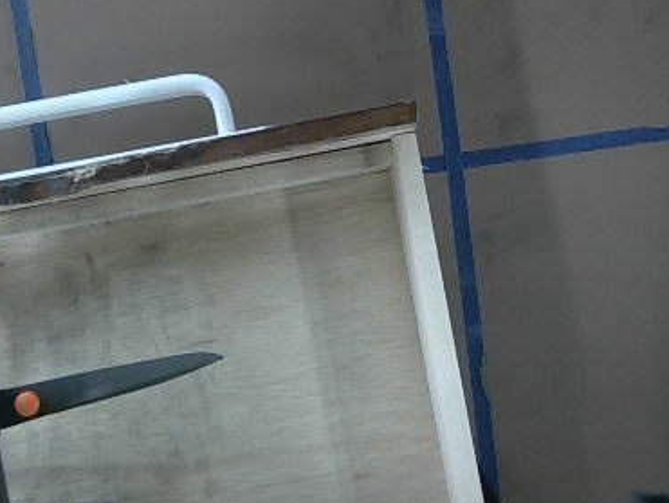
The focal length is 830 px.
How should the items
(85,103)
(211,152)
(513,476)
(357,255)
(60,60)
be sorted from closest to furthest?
(211,152), (85,103), (357,255), (60,60), (513,476)

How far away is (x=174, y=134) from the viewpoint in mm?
496

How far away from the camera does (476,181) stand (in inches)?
19.83

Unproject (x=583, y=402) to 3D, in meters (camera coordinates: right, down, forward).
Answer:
(0.154, 0.093, 0.526)

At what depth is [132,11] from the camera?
484 millimetres

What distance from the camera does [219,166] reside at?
0.342 meters

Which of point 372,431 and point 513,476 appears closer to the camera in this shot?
point 372,431

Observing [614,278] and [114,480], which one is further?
[614,278]

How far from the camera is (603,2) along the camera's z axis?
1.604ft

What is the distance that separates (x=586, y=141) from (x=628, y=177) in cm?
3.4

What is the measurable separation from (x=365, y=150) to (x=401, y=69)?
152 mm

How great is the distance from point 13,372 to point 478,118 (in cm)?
29.4

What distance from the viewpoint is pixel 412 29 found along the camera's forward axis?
19.26 inches

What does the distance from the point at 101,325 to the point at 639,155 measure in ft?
1.069

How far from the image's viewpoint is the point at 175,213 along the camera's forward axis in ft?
1.295

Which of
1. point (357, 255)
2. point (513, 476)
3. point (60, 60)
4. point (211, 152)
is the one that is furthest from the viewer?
point (513, 476)

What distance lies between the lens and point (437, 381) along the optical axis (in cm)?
36.5

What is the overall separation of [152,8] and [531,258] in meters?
0.273

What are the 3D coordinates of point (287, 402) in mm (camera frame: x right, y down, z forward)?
(-22, 71, 397)

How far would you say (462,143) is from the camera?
0.500m

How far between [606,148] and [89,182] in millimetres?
315

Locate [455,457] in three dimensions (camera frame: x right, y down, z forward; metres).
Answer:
(0.052, 0.088, 0.367)
